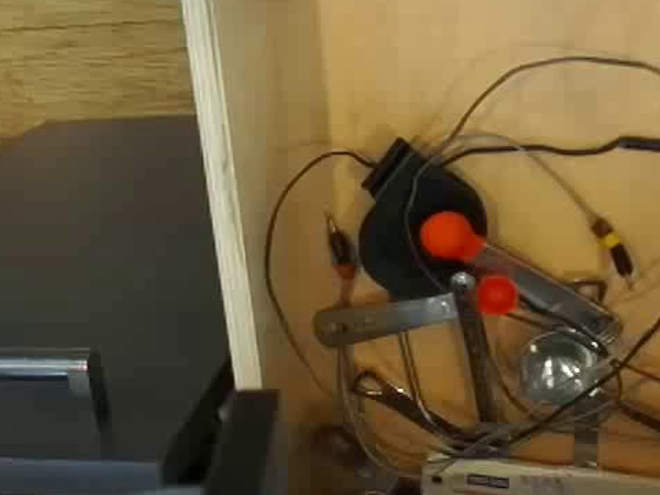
- pixel (196,341) camera depth: 22.3 inches.
- less depth (pixel (46,184) vs pixel (59,306)): Pixel (59,306).
- pixel (160,152) distance to camera: 43.8 inches.
- depth at pixel (53,119): 54.8 inches.
